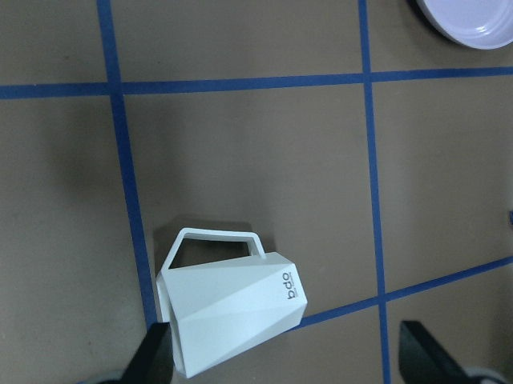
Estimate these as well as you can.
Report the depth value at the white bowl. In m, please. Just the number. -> 0.414
